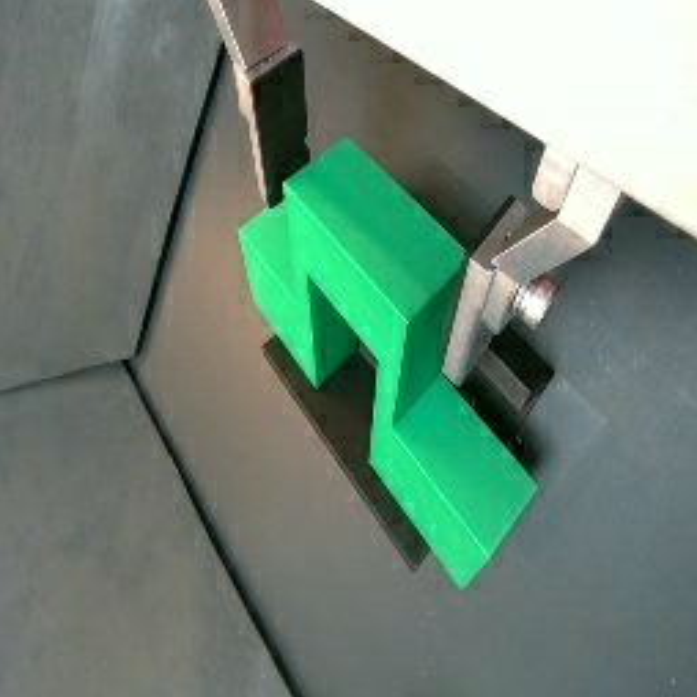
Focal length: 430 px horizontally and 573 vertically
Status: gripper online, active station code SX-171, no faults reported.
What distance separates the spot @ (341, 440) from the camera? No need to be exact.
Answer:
0.22 metres or so.
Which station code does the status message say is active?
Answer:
SX-171
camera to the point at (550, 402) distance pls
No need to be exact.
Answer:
It's about 0.19 metres away.
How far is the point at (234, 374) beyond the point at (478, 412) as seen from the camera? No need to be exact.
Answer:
by 0.11 metres
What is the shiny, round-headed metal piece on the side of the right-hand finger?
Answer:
A bolt or screw
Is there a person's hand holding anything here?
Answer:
No
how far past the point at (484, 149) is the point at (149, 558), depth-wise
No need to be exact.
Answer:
The point at (149, 558) is farther by 0.12 metres.
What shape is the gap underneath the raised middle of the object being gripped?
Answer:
Roughly rectangular
